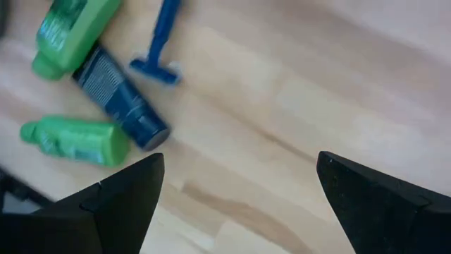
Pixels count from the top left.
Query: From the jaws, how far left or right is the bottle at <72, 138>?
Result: Left 13.7 cm.
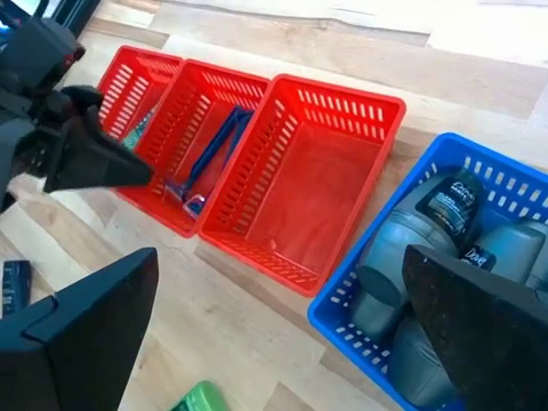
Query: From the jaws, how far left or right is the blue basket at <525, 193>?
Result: Right 15.6 cm.
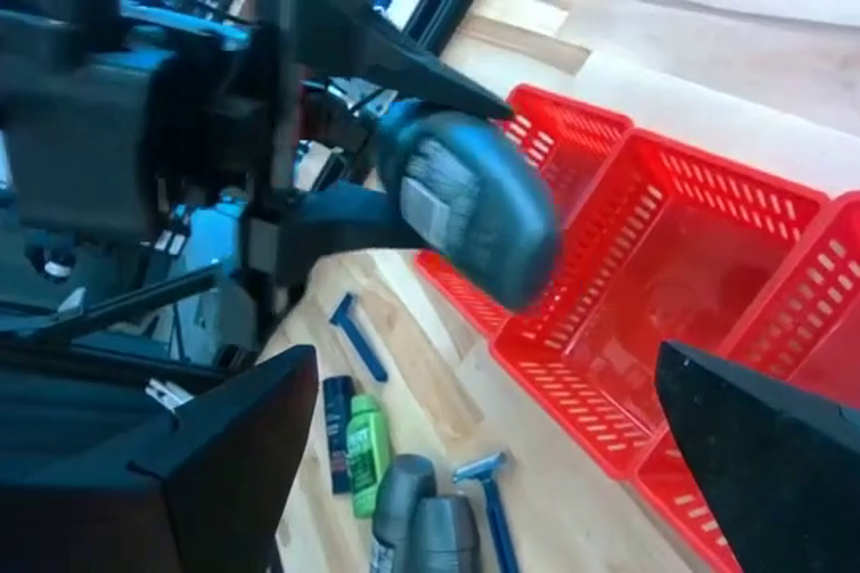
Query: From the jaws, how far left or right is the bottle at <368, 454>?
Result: Left 7.6 cm.
